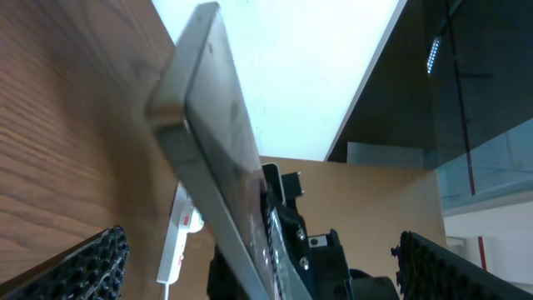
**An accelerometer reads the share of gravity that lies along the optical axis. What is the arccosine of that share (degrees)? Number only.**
86

